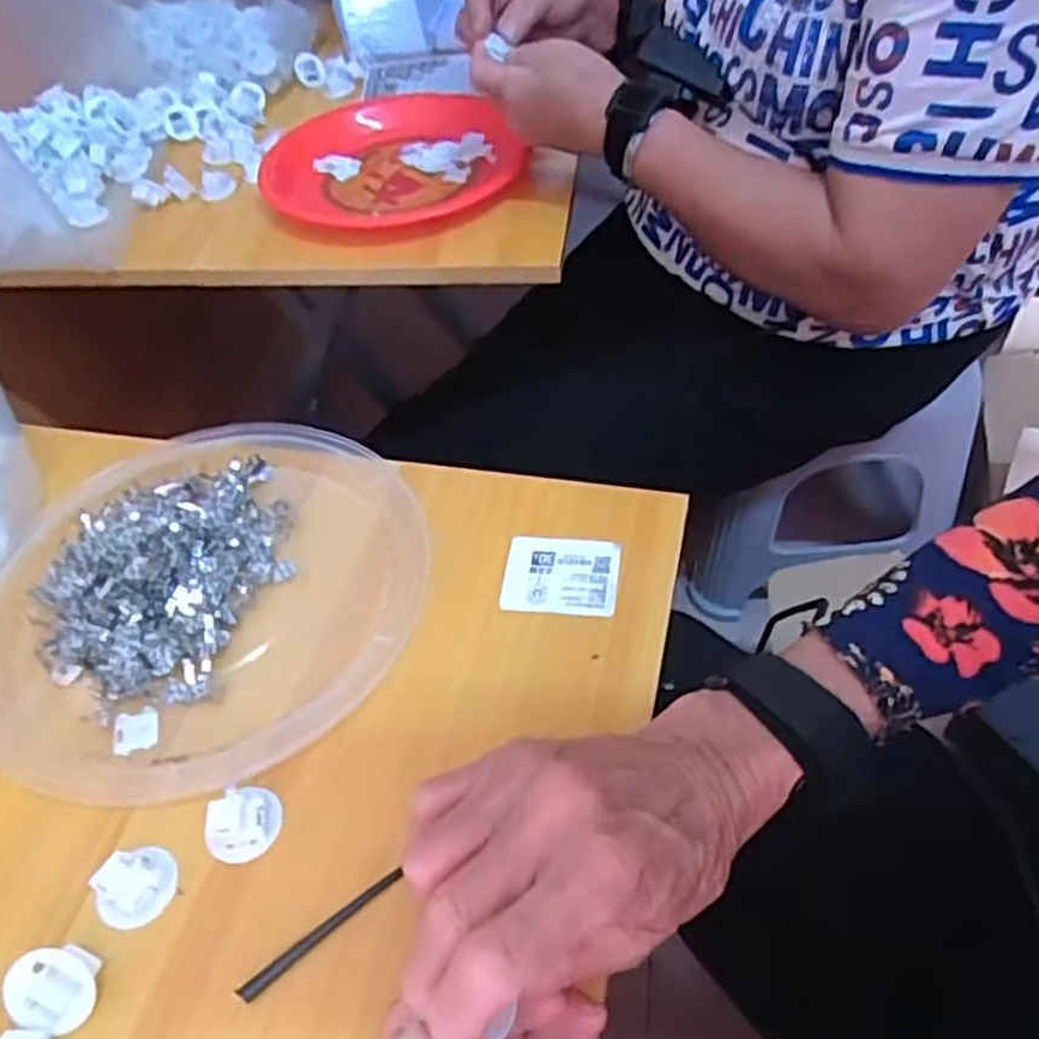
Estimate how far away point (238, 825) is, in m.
0.343
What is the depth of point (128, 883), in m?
0.327
